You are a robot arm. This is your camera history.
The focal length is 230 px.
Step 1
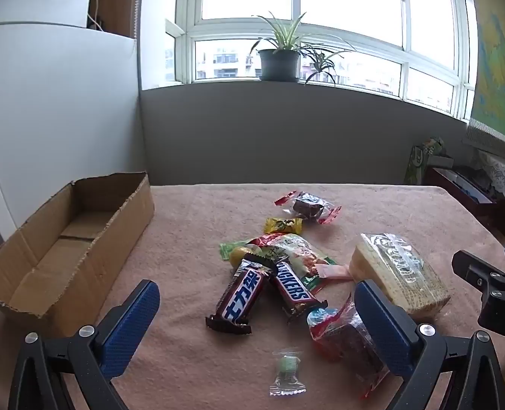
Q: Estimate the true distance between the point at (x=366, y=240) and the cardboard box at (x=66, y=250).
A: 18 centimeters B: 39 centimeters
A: B
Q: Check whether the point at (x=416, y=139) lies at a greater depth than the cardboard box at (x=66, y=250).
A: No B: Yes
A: B
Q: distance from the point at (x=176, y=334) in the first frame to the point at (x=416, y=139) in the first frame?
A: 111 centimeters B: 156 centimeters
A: A
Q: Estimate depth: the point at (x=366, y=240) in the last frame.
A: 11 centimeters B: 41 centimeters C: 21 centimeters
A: C
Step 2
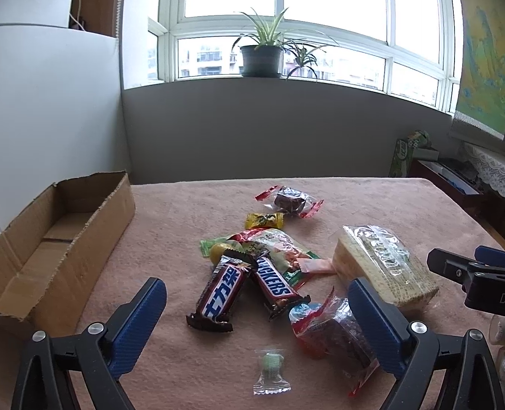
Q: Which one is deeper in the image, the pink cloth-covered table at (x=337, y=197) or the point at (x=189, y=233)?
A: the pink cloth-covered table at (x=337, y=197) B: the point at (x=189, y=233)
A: A
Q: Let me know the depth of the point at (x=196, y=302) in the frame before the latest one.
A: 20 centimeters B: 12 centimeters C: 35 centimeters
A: A
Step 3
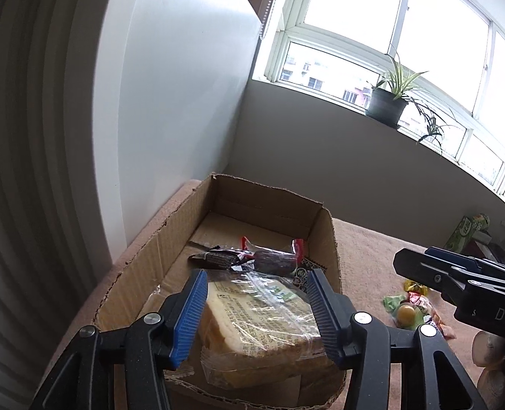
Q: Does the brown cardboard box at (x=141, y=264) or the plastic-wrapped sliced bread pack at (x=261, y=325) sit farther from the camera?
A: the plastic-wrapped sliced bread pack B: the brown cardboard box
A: B
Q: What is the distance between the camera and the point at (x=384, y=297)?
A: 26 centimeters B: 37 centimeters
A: A
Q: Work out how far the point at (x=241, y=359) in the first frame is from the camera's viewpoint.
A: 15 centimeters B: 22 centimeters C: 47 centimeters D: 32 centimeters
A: A
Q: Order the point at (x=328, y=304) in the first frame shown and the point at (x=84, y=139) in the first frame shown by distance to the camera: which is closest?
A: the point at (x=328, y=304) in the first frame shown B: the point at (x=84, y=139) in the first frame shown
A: A
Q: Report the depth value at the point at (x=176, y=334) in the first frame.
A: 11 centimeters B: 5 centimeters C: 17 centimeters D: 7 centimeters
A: C
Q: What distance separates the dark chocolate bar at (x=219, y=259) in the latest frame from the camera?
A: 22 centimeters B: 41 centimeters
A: A
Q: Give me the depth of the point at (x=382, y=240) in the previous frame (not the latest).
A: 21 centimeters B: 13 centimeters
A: A
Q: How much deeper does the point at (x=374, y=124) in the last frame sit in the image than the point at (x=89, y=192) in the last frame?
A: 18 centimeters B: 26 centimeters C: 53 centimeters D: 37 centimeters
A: C
